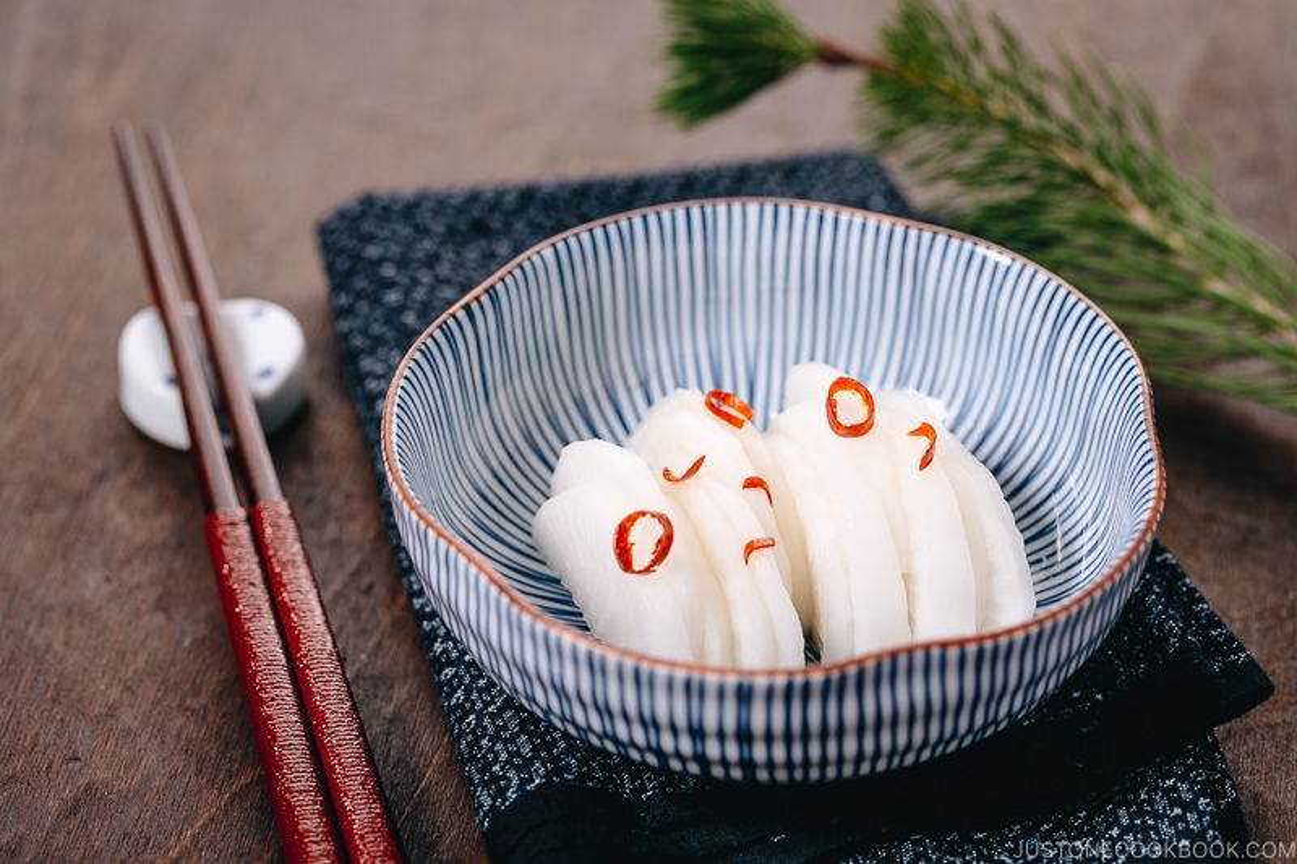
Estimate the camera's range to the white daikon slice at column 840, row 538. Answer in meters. Maybe 0.295 meters.
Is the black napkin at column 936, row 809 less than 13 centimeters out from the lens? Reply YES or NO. NO
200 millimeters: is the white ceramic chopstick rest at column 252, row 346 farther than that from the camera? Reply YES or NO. YES
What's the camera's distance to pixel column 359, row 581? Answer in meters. I'd say 0.349 meters.
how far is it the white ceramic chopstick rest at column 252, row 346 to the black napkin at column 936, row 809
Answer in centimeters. Close to 17.6 centimeters.
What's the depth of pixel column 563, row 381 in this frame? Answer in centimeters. Approximately 35.6 centimeters.
